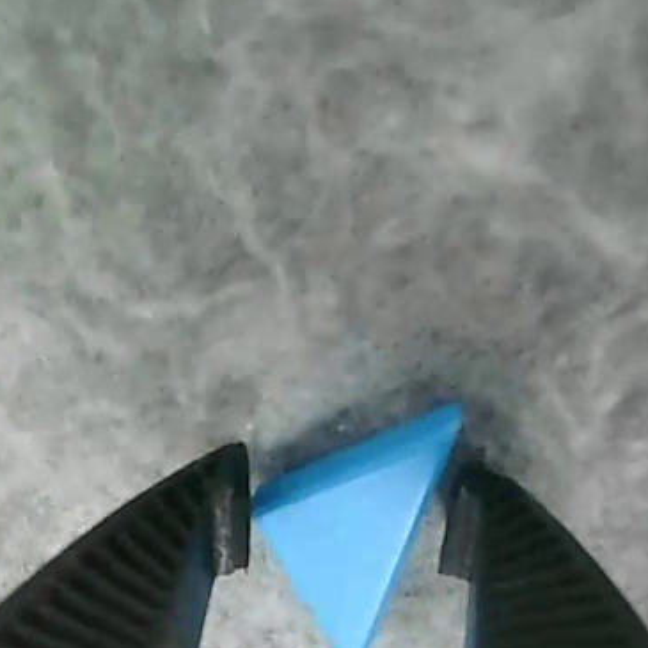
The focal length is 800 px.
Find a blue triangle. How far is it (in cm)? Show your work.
Location: (355, 533)
Endpoints: (270, 481), (410, 541)
Span in pixels = sqrt((410 - 270)^2 + (541 - 481)^2) = 152 px
Physical span: about 2.2 cm
Depth = focal length * physical span / span in pixels = 800 * 2.2 / 152 = 11.6 cm
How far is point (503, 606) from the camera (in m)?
0.092
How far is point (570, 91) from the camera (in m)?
0.097
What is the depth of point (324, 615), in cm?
12.1
